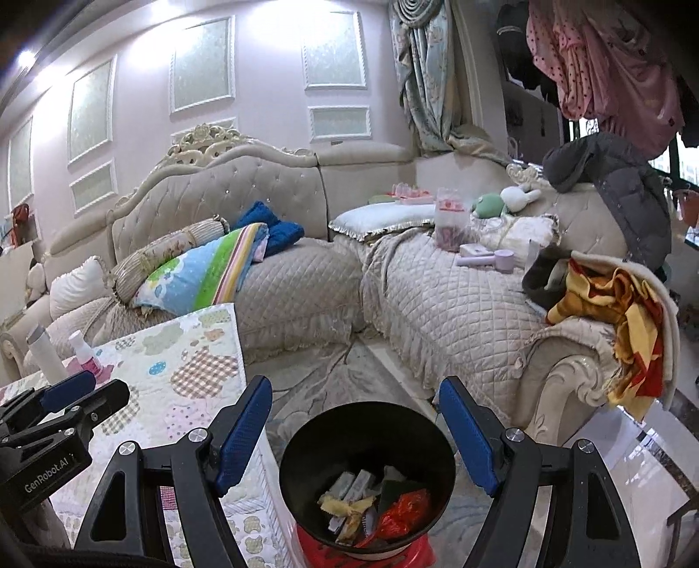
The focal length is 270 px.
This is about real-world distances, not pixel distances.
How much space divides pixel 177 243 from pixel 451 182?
1.59m

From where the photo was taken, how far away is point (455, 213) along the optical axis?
1021 mm

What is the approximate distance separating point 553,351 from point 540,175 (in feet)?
3.49

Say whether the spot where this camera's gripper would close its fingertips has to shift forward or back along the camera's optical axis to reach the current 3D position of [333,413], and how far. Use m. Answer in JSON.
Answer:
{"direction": "forward", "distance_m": 0.216}

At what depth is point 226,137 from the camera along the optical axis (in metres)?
1.36

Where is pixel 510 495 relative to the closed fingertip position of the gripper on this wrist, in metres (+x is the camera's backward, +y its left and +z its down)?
(0.079, -0.042, 0.013)

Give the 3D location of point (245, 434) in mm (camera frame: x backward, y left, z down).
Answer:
(-87, 39, 45)

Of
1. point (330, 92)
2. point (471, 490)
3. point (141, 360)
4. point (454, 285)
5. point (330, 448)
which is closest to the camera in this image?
point (330, 448)

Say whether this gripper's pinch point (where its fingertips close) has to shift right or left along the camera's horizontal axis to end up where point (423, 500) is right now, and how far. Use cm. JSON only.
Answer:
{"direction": "right", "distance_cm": 9.4}

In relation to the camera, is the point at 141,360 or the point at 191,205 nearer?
the point at 141,360

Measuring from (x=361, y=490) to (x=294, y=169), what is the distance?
1.71 m

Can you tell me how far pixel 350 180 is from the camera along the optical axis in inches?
67.04

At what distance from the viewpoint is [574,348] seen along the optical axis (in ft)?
1.23

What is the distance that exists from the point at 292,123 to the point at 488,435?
2046 mm

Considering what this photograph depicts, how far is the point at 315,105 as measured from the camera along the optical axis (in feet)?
4.99

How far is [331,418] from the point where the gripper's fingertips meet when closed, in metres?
0.24

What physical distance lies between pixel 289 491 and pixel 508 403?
0.52 m

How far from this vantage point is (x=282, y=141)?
5.148ft

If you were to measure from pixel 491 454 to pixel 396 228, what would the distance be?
1367mm

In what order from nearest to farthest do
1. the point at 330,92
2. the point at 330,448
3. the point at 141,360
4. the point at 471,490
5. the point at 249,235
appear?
the point at 330,448 < the point at 141,360 < the point at 471,490 < the point at 249,235 < the point at 330,92

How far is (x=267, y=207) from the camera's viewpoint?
1401 mm

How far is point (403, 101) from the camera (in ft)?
5.34

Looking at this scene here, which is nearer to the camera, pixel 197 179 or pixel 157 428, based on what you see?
pixel 157 428

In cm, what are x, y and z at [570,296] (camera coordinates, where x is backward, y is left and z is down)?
(-43.7, -46.9, -3.1)

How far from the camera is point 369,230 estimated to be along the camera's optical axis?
4.384 feet

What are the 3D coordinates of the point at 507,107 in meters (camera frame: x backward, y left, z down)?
(-1.985, -1.743, -2.274)

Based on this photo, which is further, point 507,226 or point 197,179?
point 197,179
